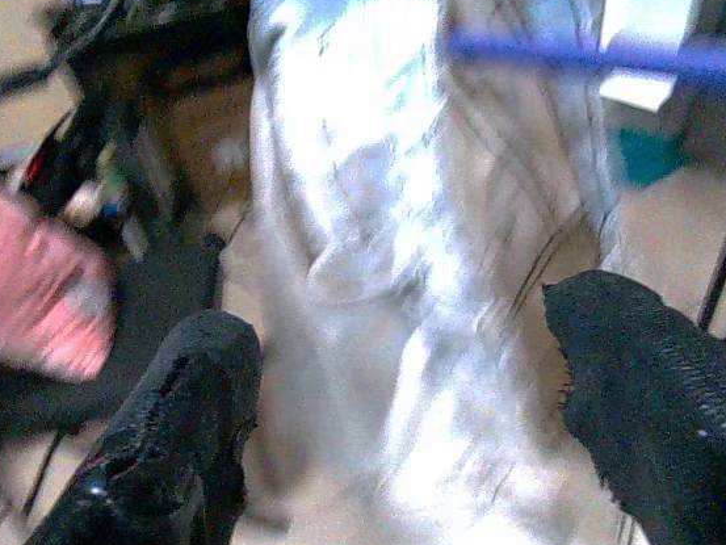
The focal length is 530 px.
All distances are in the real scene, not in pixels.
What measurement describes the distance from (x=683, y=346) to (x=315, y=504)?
90.7cm

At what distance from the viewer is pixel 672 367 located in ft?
0.218

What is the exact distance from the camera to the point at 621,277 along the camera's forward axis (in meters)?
0.095

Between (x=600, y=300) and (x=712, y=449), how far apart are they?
35 mm

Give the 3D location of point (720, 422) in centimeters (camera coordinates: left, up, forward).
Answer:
(-4.1, -1.7, 5.9)

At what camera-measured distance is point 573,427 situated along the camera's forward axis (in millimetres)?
92

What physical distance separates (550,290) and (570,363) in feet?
0.055

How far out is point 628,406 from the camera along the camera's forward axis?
0.243 ft

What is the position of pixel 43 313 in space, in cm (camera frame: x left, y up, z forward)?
(44.8, -5.7, 74.4)

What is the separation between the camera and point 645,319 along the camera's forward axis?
0.077 m

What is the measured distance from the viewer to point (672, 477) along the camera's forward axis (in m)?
0.064

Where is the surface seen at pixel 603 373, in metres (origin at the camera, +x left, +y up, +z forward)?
(-0.037, -0.016, 0.081)

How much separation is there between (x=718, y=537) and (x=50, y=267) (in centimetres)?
86.6

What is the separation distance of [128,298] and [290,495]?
43.7 centimetres

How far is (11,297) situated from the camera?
2.341 feet

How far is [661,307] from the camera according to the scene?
3.13 inches

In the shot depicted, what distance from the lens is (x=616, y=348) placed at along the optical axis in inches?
3.07
